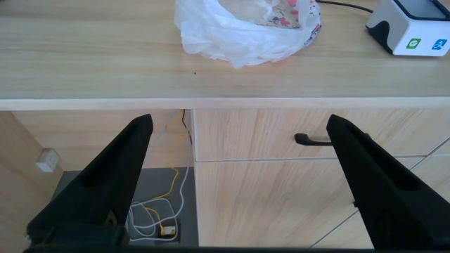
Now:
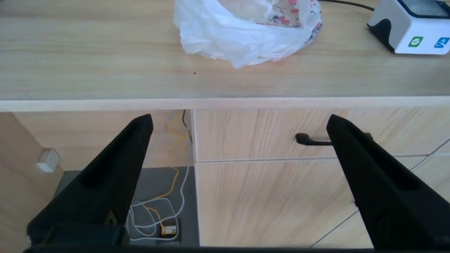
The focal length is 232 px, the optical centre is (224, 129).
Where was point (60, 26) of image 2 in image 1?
[62, 26]
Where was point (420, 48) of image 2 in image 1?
[418, 50]
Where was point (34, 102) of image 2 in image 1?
[36, 101]
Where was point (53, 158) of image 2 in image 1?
[53, 158]
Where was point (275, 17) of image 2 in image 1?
[275, 18]
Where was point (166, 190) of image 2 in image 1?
[166, 190]
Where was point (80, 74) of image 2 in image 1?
[81, 73]
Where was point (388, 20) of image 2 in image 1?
[386, 22]
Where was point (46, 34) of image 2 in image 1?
[47, 34]
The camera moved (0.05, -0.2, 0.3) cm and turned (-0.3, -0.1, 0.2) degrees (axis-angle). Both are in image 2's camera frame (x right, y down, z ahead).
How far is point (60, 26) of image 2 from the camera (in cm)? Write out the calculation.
In image 1: (62, 26)
Lens distortion: small
With the camera's turn undone = (62, 26) rotated by (0.3, 0.1, -0.2) degrees = (62, 25)
Shift in x = 62 − 60 = 2 px, too small to triangulate
Depth by eye ≈ 39.5 cm
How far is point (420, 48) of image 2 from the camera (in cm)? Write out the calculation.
In image 1: (418, 50)
Lens distortion: small
With the camera's turn undone = (418, 50) rotated by (0.3, 0.1, -0.2) degrees = (419, 48)
Shift in x = 419 − 420 = -1 px, too small to triangulate
Depth by eye ≈ 38.5 cm
